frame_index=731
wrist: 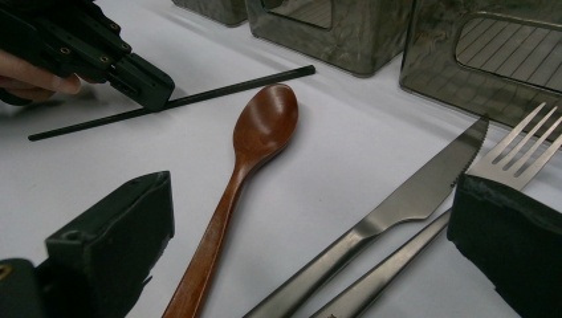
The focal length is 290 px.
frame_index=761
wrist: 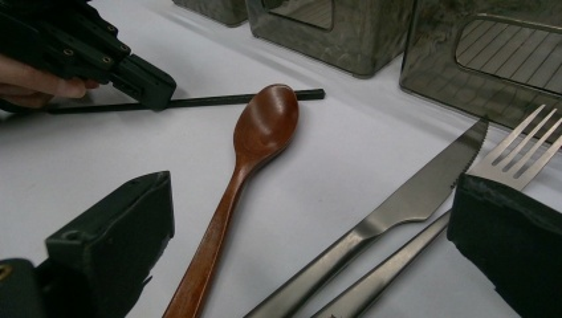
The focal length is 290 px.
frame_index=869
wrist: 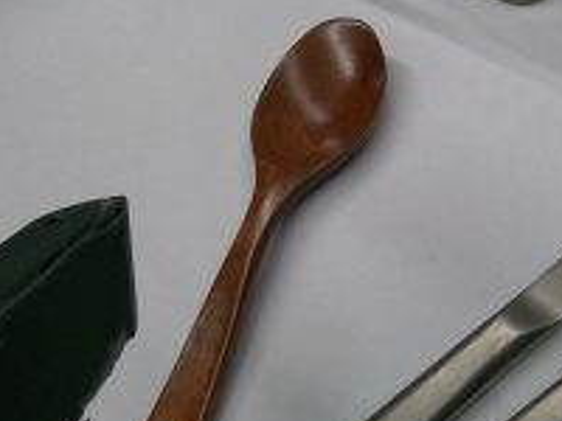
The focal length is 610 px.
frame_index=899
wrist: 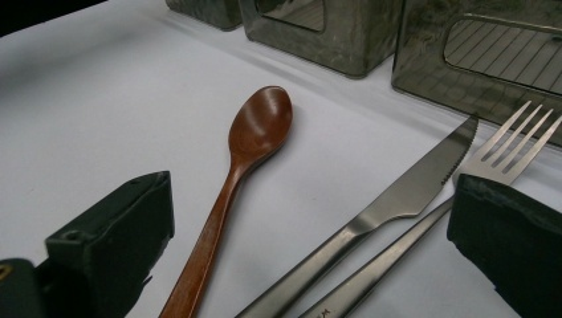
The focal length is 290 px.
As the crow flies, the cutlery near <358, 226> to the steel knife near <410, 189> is 4 cm.
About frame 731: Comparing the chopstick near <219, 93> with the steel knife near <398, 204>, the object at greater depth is the chopstick.
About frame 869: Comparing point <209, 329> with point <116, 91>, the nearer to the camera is point <209, 329>.
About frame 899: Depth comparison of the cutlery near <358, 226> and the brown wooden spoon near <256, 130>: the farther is the brown wooden spoon.
